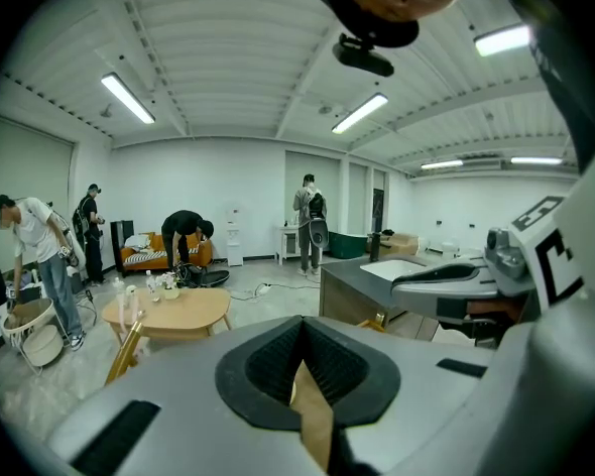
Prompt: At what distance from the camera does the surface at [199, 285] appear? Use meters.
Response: 1.80 m

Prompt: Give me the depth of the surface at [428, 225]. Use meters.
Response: 4.26 m

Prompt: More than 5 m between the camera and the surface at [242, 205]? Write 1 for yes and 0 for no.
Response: 0

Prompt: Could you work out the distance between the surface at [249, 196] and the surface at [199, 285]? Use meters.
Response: 1.98 m

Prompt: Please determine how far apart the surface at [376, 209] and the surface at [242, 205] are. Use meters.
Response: 3.88 m

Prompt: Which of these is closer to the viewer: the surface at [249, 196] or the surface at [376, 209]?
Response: The surface at [249, 196]

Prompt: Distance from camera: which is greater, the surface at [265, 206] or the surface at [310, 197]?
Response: The surface at [265, 206]

